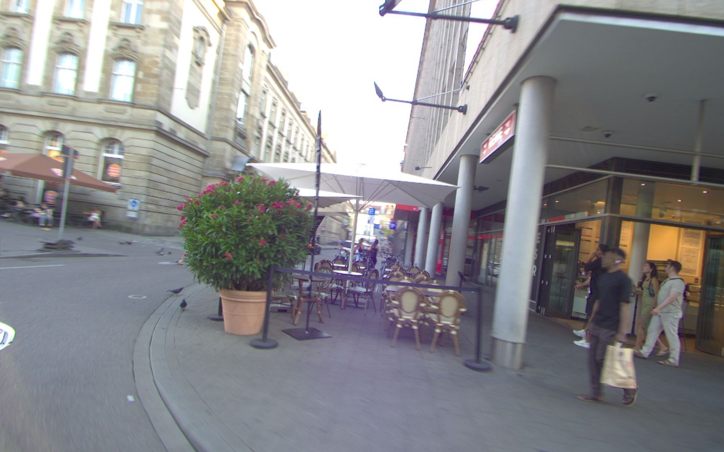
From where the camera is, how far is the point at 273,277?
4731 mm

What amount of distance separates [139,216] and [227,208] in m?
21.1

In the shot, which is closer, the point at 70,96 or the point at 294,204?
the point at 294,204

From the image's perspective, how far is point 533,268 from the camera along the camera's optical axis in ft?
16.5

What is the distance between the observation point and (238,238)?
4.61 metres

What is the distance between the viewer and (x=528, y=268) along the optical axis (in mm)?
4945

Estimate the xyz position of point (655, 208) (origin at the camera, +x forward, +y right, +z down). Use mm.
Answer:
(10694, 8392, -778)

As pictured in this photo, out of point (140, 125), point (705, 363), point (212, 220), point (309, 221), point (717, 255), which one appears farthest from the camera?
point (140, 125)

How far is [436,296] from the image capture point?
558 cm

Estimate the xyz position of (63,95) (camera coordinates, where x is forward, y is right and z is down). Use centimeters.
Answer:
(2302, -1860, -841)

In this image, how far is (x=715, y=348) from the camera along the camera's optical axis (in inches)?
350

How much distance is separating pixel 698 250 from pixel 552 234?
17.0 ft

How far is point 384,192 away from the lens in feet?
33.2

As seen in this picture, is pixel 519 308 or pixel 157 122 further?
pixel 157 122

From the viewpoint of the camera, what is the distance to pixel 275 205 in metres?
4.98

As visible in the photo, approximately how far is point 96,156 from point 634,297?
27.8m

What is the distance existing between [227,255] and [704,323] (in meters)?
10.4

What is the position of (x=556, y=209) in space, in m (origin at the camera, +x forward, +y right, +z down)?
(16.08, 8.30, -1.11)

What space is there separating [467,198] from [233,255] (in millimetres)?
6375

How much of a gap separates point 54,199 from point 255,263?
26.3 meters

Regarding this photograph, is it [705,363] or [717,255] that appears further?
[717,255]

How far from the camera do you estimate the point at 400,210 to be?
2109cm

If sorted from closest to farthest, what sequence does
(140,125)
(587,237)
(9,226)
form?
(587,237) < (9,226) < (140,125)
